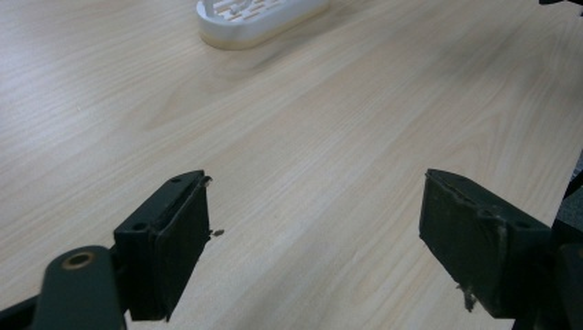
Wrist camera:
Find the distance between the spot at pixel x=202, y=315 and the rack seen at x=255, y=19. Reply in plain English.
Measured point to point, the spot at pixel x=202, y=315 and the rack seen at x=255, y=19 are 237 millimeters apart.
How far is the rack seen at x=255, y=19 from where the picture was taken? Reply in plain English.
In this image, the depth of the rack seen at x=255, y=19 is roughly 265 millimeters.
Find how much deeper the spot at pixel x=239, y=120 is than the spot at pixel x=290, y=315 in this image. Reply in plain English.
How much farther the spot at pixel x=239, y=120 is than the spot at pixel x=290, y=315 from the camera: 78 millimeters.
